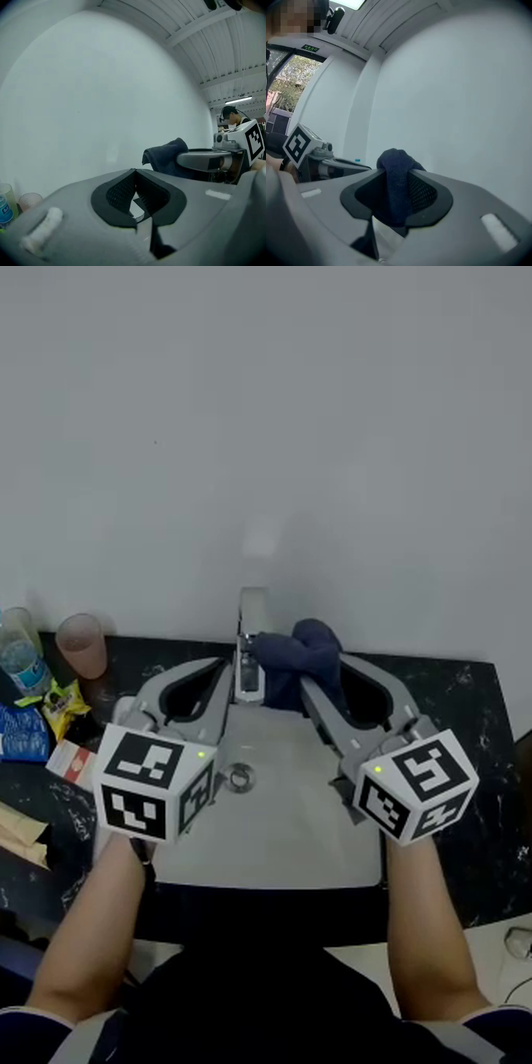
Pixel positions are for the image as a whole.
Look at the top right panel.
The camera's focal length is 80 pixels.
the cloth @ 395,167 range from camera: 10.1cm.
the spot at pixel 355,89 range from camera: 71.7cm.
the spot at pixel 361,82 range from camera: 72.1cm.
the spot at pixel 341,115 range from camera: 80.1cm.
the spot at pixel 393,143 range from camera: 44.1cm.
